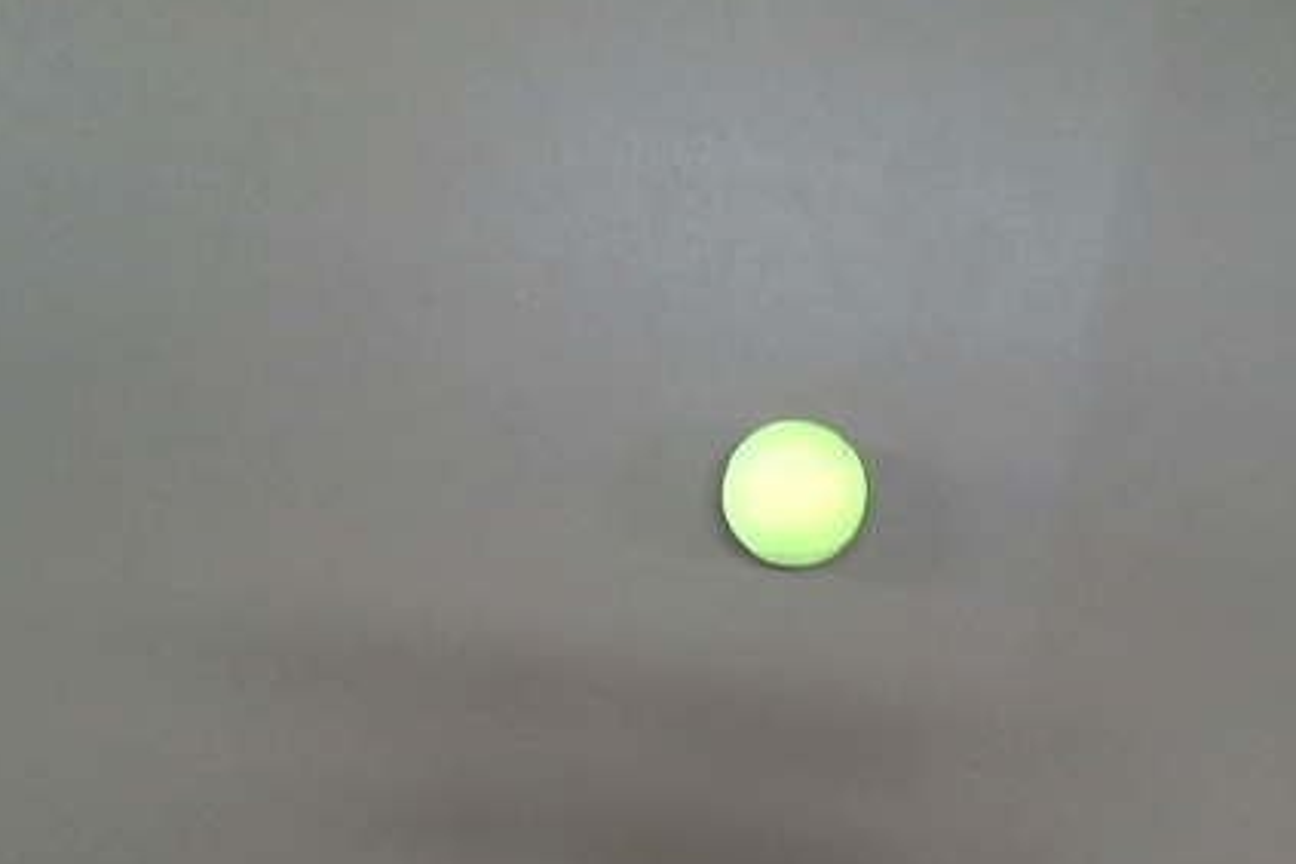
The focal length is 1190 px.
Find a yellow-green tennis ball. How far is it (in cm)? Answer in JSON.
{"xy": [795, 482], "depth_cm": 52.7}
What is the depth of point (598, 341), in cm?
56.5
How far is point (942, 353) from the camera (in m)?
0.56
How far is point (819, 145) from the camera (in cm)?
55.1
